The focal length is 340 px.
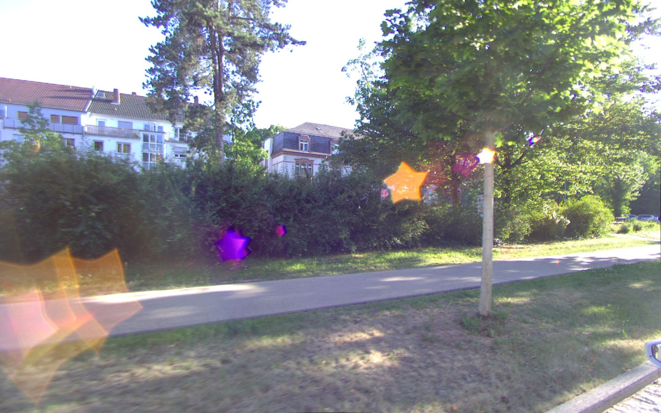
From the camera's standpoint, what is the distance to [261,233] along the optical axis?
303 inches

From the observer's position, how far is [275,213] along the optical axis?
843cm

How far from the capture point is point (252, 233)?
766 centimetres

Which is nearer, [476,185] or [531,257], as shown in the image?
[531,257]

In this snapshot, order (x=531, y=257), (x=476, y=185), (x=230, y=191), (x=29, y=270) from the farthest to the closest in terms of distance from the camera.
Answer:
(x=476, y=185), (x=531, y=257), (x=230, y=191), (x=29, y=270)

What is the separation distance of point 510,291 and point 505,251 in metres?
6.40

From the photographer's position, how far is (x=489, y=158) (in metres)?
4.24

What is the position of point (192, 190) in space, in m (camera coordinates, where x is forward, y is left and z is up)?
(7.49, 3.09, 0.40)

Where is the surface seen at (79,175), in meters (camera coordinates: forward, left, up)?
(7.22, 5.41, 0.68)

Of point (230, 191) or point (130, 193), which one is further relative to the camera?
point (230, 191)

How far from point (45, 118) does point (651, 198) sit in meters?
89.7

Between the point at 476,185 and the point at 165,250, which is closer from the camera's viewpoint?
the point at 165,250

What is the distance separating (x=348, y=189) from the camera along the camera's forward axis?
30.2 ft

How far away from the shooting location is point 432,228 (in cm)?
1151

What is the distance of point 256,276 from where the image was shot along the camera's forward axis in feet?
25.5

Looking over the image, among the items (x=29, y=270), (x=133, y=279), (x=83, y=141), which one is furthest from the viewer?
(x=83, y=141)

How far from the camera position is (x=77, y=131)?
40.9 m

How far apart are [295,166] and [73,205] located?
47469 mm

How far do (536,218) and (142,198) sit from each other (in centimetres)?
1511

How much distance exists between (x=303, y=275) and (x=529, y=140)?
5638 millimetres

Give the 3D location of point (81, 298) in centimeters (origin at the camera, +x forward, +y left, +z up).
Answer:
(606, 451, -154)

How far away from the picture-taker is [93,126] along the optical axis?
4238 cm

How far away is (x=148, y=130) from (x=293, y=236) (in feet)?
146
